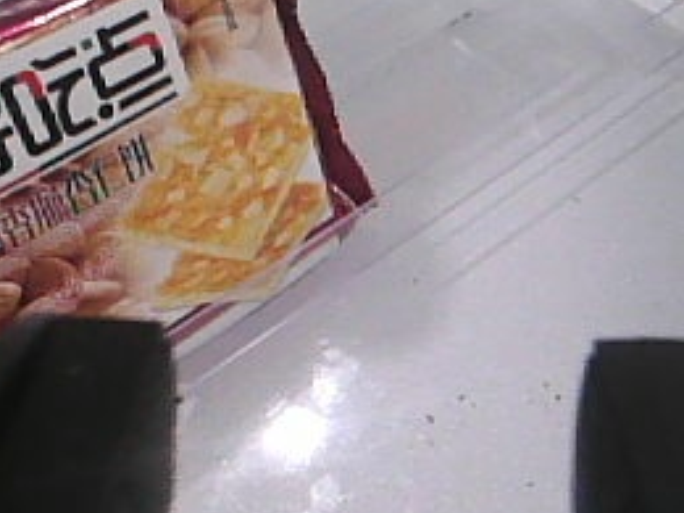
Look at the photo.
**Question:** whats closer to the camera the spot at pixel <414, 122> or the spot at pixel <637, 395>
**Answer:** the spot at pixel <637, 395>

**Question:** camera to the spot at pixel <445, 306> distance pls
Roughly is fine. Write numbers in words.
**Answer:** seventeen inches

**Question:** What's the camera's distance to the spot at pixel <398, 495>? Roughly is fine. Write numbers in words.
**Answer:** fifteen inches

